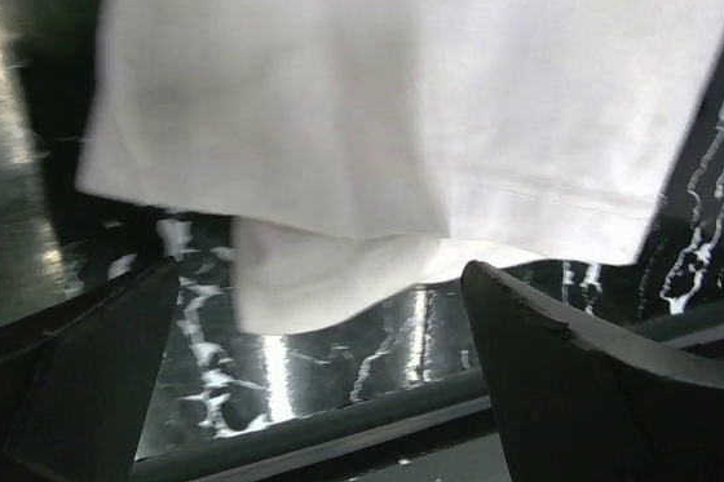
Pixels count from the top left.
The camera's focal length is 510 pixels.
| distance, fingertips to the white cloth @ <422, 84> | 61 millimetres |
